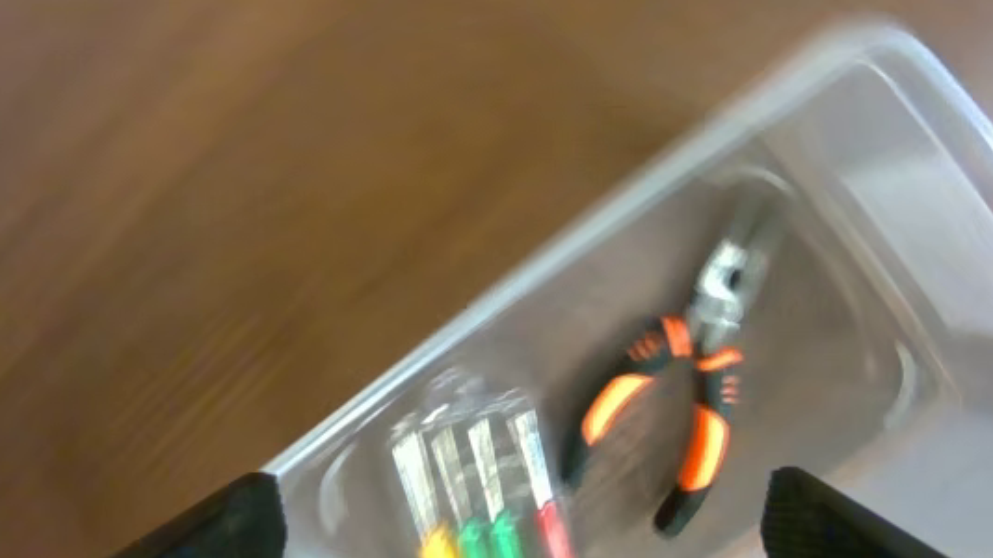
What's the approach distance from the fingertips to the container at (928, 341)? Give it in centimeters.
Around 17.5cm to go.
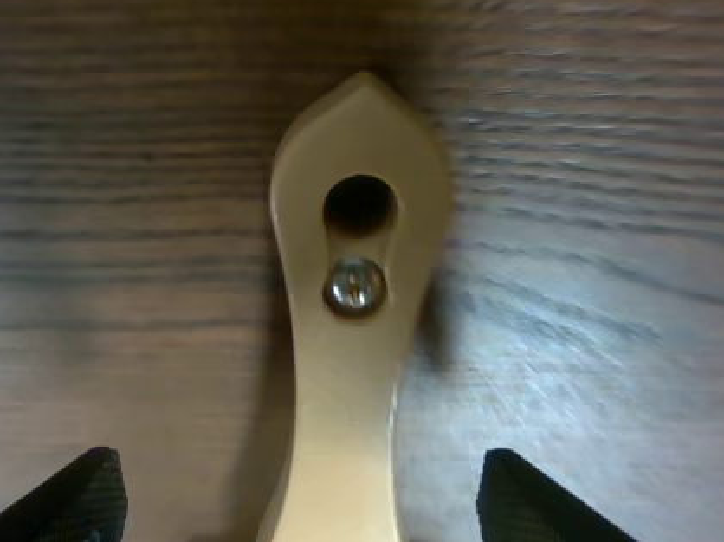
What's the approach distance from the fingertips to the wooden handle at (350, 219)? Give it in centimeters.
Around 0.7cm to go.
